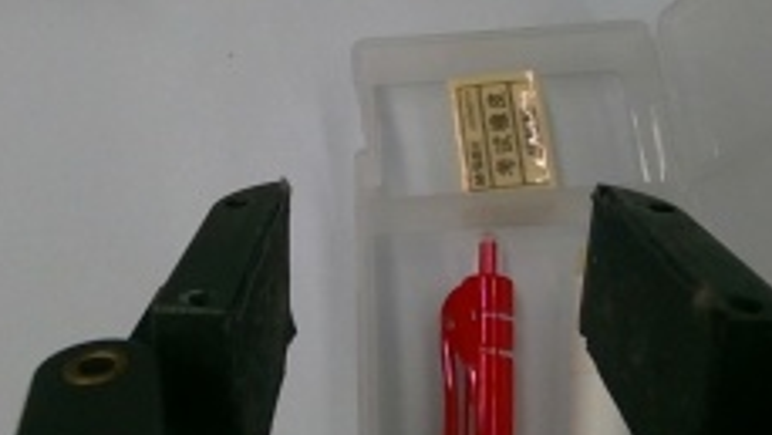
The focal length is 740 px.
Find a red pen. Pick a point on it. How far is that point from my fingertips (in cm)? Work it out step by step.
Where the fingertips would meet: at (424, 228), depth ≈ 11.2 cm
Red pen: at (480, 416), depth ≈ 15.0 cm
Ahead = object depth - fingertip depth = 15.0 - 11.2 = 3.8 cm
Right of the fingertips ≈ 1.5 cm
Down from the fingertips ≈ 4.1 cm
Distance = sqrt(ahead^2 + right^2 + down^2) = sqrt(3.8^2 + 1.5^2 + 4.1^2) = 5.8 cm
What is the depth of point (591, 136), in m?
0.182
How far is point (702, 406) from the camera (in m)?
0.070
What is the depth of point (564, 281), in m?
0.171
